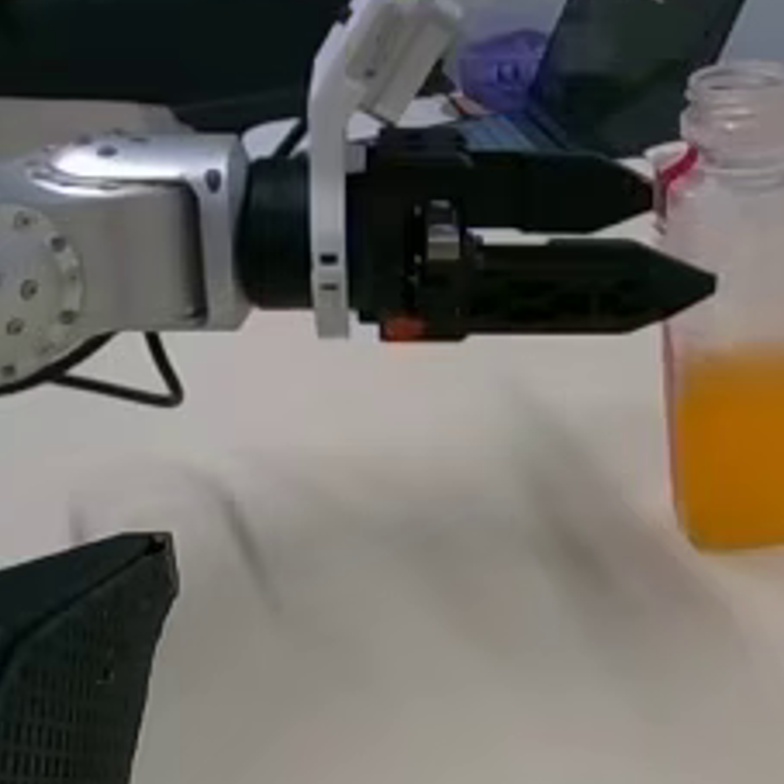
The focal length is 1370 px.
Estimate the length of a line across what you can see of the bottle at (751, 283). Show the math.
True size ~ 15.6 cm
Endpoints: (751, 63), (751, 547)
Apparent size = 547 - 63 = 484 px
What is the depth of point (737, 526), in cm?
44.8
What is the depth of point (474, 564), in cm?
46.0
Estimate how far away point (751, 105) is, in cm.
38.5
